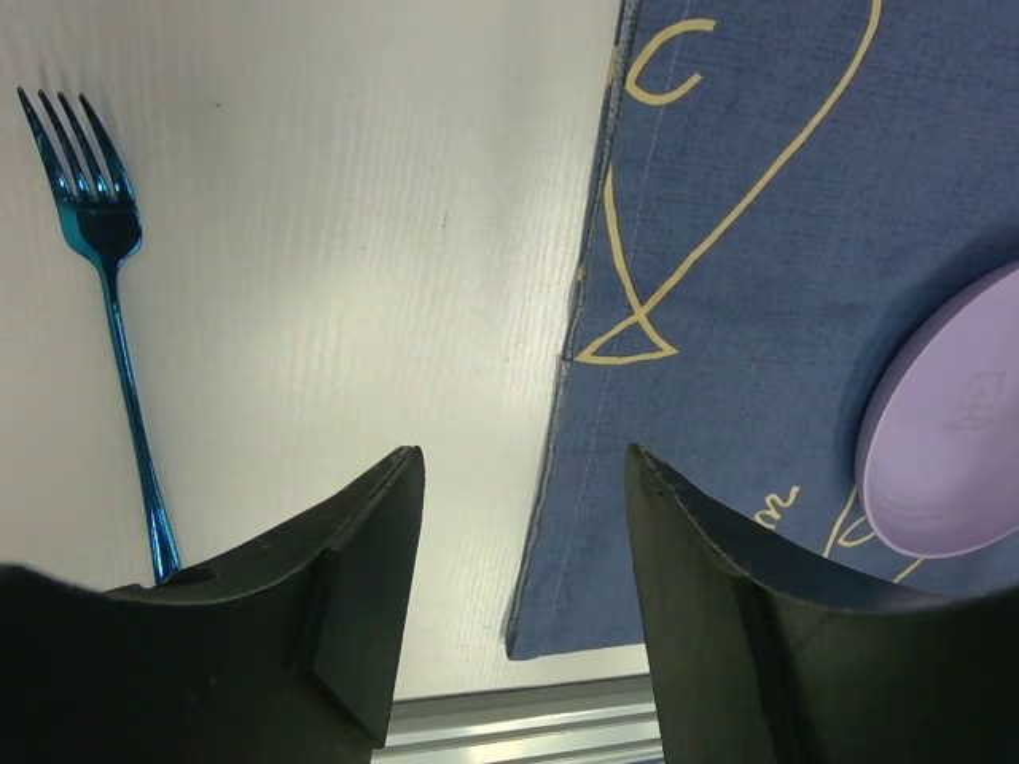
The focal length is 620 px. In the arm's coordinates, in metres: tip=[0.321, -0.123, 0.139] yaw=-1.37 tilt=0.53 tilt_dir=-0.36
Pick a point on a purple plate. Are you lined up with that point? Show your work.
Purple plate: at (940, 433)
Where the gripper would land: (435, 313)
Gap right in the image: about 0.297 m
Gap up in the image: about -0.103 m
Image right, in the arm's axes = (cos(yaw), sin(yaw)) = (cos(-1.37), sin(-1.37)) = (0.199, -0.980)
Image up, in the arm's axes = (-sin(yaw), cos(yaw)) = (0.980, 0.199)
Move = gap right * image right + gap up * image up = 0.297 * (0.199, -0.980) + (-0.103) * (0.980, 0.199) = (-0.042, -0.312) m
Goal = tip + move = (0.321, -0.123) + (-0.042, -0.312) = (0.279, -0.435) m
Length of the move = sqrt((-0.042)^2 + (-0.312)^2) = 0.315 m
Lined up (within 0.02 m)? 0.315 >= 0.02, so no
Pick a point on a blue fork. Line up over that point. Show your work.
Blue fork: at (101, 222)
Where the gripper would land: (435, 313)
Gap right in the image: about -0.111 m
Gap up in the image: about 0.044 m
Image right, in the arm's axes = (cos(yaw), sin(yaw)) = (cos(-1.37), sin(-1.37)) = (0.199, -0.980)
Image up, in the arm's axes = (-sin(yaw), cos(yaw)) = (0.980, 0.199)
Move = gap right * image right + gap up * image up = -0.111 * (0.199, -0.980) + 0.044 * (0.980, 0.199) = (0.021, 0.118) m
Goal = tip + move = (0.321, -0.123) + (0.021, 0.118) = (0.342, -0.005) m
Length of the move = sqrt(0.021^2 + 0.118^2) = 0.120 m
Lined up before the move (within 0.02 m)? 0.120 >= 0.02, so no
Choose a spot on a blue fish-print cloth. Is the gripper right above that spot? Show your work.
Blue fish-print cloth: at (812, 182)
Where the gripper would land: (435, 313)
Gap right in the image: about 0.171 m
Gap up in the image: about 0.046 m
Image right, in the arm's axes = (cos(yaw), sin(yaw)) = (cos(-1.37), sin(-1.37)) = (0.199, -0.980)
Image up, in the arm's axes = (-sin(yaw), cos(yaw)) = (0.980, 0.199)
Move = gap right * image right + gap up * image up = 0.171 * (0.199, -0.980) + 0.046 * (0.980, 0.199) = (0.079, -0.158) m
Goal = tip + move = (0.321, -0.123) + (0.079, -0.158) = (0.400, -0.281) m
Length of the move = sqrt(0.079^2 + (-0.158)^2) = 0.177 m
Lined up (within 0.02 m)? 0.177 >= 0.02, so no
